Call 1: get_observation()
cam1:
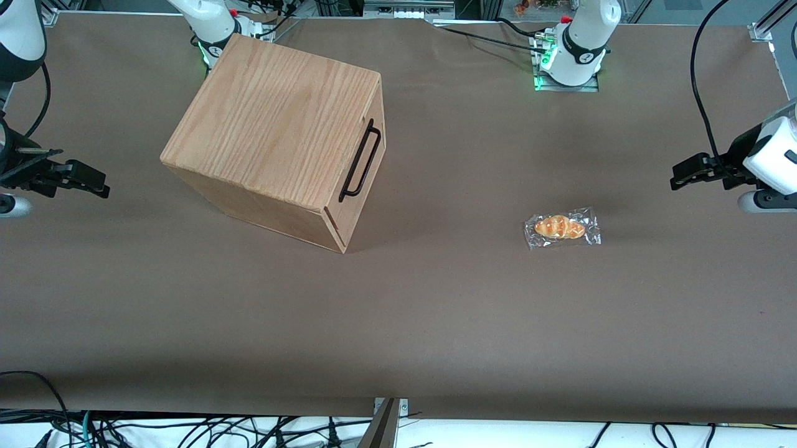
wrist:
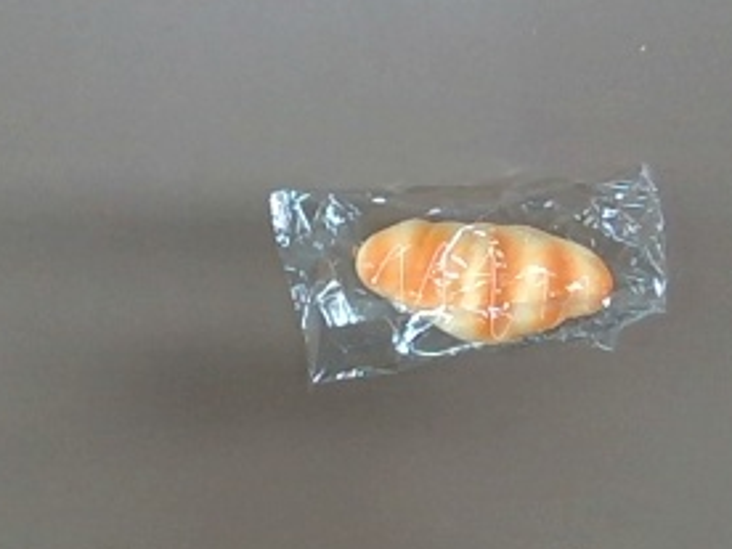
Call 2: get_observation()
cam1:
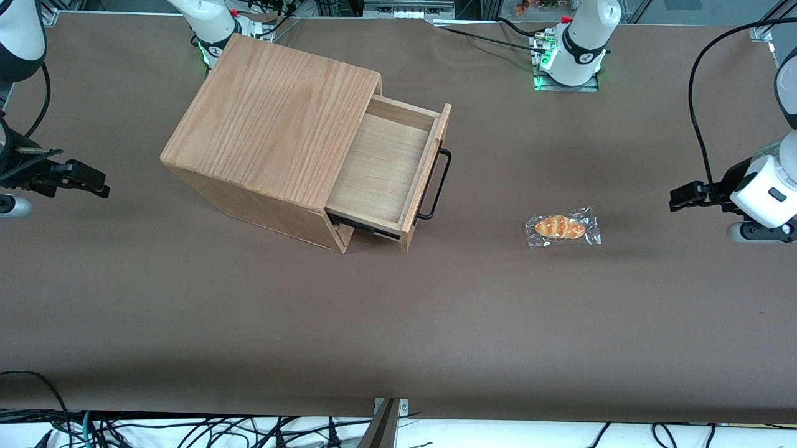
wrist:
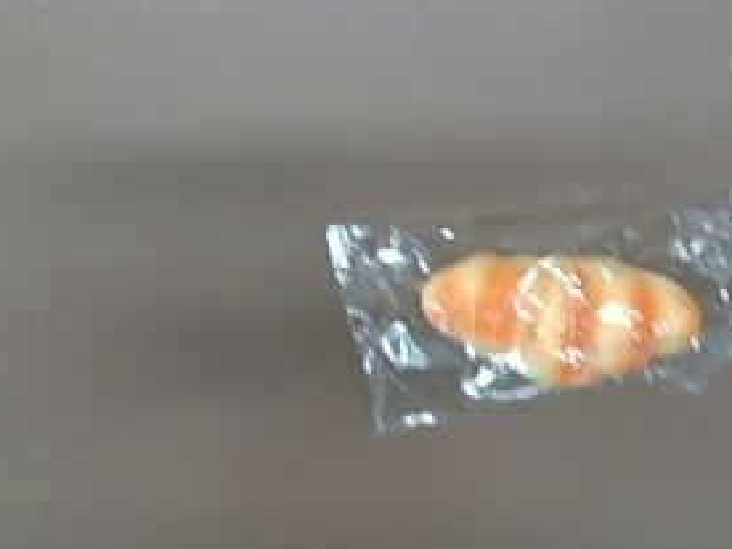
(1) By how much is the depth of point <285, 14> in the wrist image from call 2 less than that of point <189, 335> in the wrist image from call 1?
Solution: 80 millimeters
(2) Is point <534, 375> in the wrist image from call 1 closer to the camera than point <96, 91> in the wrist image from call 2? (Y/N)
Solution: N
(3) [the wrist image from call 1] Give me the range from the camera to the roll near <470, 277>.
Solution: approximately 525 millimeters
